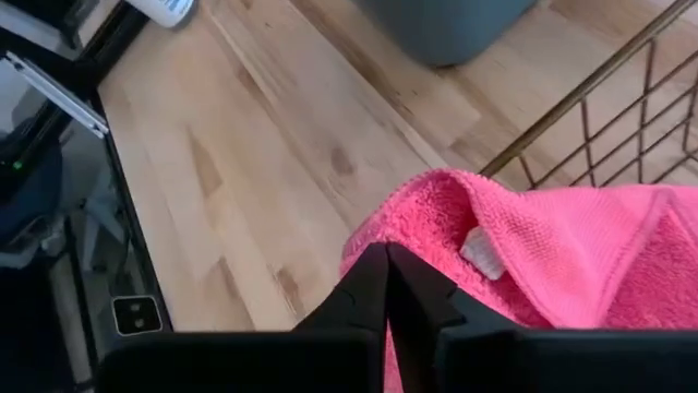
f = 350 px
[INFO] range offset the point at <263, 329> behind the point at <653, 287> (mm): 147
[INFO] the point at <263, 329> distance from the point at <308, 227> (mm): 99
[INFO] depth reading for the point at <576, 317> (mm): 138
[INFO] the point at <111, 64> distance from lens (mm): 573
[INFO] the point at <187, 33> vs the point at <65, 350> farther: point at <65, 350>
